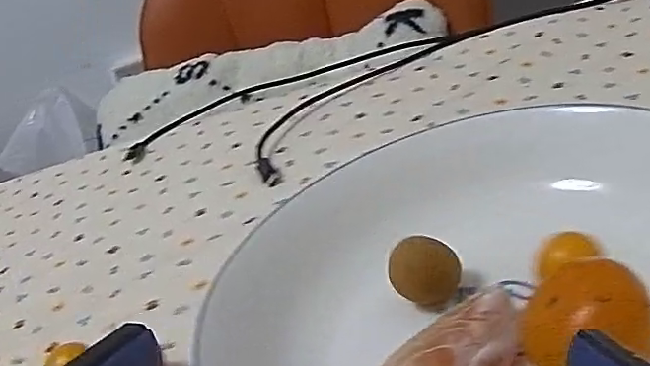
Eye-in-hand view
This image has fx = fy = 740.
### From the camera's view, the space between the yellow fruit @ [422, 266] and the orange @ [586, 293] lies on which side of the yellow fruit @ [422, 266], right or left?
right

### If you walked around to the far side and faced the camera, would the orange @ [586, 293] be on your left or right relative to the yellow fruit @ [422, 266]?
left

